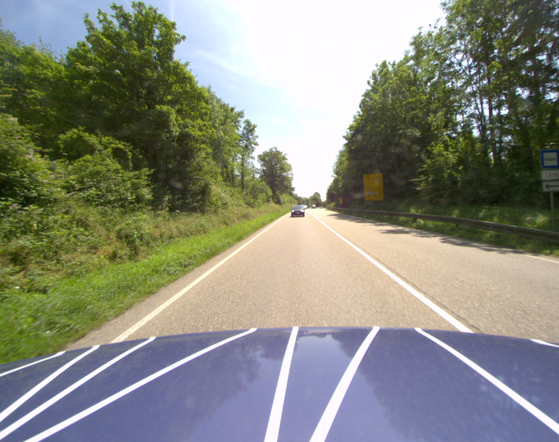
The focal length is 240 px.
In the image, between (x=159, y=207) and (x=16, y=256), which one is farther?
(x=159, y=207)

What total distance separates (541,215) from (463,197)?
609 centimetres

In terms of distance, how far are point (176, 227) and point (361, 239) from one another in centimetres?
935

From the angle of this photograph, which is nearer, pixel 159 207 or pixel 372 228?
pixel 159 207

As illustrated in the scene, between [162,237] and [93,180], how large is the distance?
11.1 ft

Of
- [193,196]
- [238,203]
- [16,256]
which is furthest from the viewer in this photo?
[238,203]

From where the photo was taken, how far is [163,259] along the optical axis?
7.99 metres

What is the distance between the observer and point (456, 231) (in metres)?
10.3

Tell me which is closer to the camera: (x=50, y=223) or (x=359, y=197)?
(x=50, y=223)

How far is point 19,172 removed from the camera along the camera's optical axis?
23.4ft

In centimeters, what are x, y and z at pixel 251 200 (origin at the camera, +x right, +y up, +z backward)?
(-390, 316, -3558)

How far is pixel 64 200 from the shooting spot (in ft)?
26.0

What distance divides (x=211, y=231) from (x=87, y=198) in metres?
7.55

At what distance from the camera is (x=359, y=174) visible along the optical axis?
39.8m

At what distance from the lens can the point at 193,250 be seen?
827cm

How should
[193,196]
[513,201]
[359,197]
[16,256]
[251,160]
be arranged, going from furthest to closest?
[251,160] > [359,197] > [193,196] > [513,201] > [16,256]

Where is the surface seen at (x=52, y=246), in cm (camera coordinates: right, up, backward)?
(-594, -65, -680)

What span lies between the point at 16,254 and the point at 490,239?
1376 centimetres

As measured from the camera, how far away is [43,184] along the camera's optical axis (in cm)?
758

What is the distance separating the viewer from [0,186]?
6727 millimetres

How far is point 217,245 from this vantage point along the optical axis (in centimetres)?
948

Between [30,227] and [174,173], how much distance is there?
8.93 meters

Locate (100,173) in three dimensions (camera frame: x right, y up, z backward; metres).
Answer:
(-7.11, 1.92, -10.03)
